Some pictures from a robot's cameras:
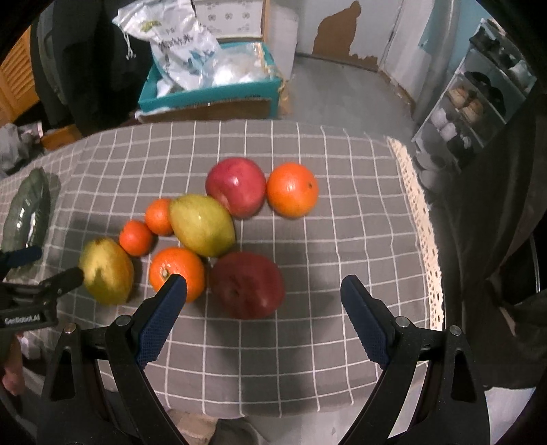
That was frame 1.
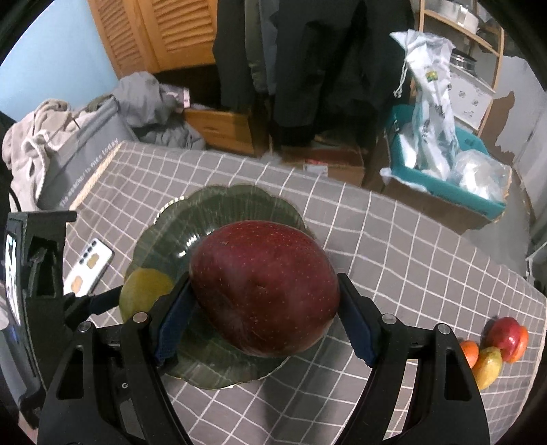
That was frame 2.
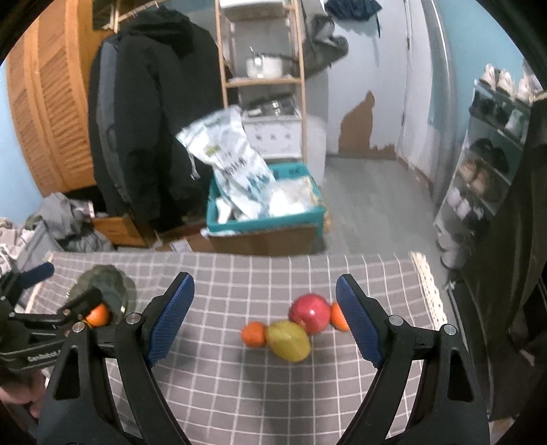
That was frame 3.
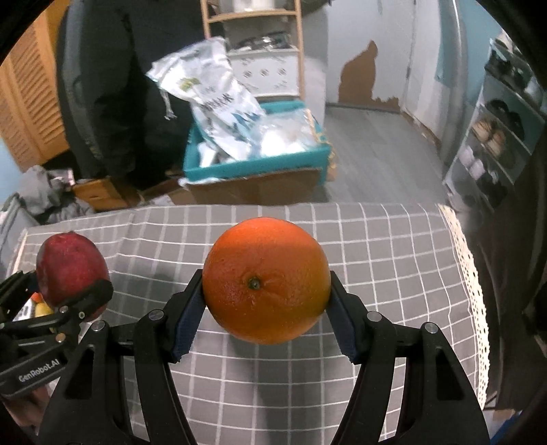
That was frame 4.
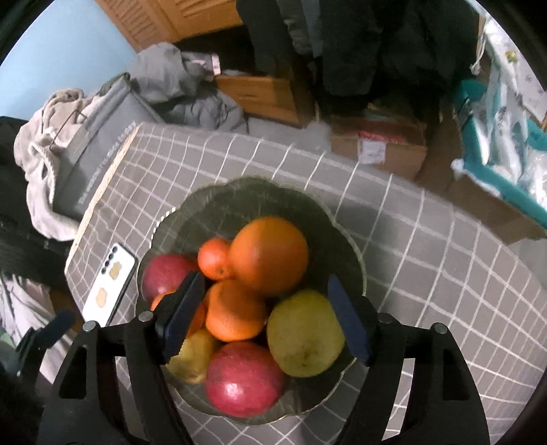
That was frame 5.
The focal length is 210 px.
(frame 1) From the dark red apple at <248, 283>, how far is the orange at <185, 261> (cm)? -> Measured point to point, the dark red apple at <248, 283> and the orange at <185, 261> are 6.8 centimetres apart.
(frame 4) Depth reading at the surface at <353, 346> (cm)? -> Judging by eye, the surface at <353, 346> is 6.3 centimetres from the camera.
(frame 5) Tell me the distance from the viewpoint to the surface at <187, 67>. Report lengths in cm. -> The surface at <187, 67> appears at a camera distance of 50.5 centimetres.
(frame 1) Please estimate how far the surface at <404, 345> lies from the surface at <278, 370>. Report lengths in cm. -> The surface at <404, 345> and the surface at <278, 370> sit about 18.2 centimetres from each other.
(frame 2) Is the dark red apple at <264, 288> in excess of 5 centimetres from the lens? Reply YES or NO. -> YES
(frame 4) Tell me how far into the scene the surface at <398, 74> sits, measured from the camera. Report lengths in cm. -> The range from the camera to the surface at <398, 74> is 106.9 centimetres.
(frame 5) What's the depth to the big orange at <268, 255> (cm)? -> The distance from the camera to the big orange at <268, 255> is 15.9 centimetres.
